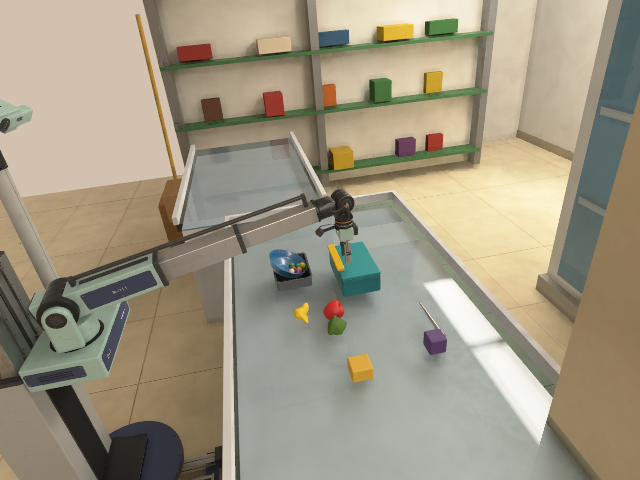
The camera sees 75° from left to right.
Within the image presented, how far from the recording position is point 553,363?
1.27 metres

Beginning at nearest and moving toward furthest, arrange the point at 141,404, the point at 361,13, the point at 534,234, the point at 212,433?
the point at 212,433 < the point at 141,404 < the point at 534,234 < the point at 361,13

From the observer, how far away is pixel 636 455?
0.90 m

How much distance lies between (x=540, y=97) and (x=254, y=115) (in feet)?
11.60

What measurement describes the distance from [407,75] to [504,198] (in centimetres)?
160.5

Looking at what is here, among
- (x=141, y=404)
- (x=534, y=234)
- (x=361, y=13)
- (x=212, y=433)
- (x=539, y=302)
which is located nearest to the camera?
(x=212, y=433)

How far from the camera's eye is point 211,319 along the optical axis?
2.81m

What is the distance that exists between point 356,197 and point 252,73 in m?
2.28

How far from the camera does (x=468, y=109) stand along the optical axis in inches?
183.68

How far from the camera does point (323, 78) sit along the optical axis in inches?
165.79

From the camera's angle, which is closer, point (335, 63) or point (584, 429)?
point (584, 429)

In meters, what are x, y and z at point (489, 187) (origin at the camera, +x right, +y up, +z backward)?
(1.768, 0.548, -4.366)

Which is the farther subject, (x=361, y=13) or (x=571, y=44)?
(x=571, y=44)

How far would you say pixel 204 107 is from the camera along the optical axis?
405.8 cm

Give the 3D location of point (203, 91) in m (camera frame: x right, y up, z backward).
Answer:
(-1.128, 1.438, -4.054)

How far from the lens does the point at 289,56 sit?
3869 mm

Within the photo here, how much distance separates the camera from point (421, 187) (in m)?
4.51

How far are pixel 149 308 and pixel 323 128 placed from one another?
95.55 inches

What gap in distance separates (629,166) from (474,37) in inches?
162.74

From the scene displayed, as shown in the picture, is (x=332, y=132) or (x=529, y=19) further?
(x=529, y=19)

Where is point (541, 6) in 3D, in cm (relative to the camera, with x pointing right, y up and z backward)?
(258.5, 272.5, -488.5)

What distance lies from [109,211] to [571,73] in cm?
532.0

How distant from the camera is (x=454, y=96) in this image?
4.36 meters
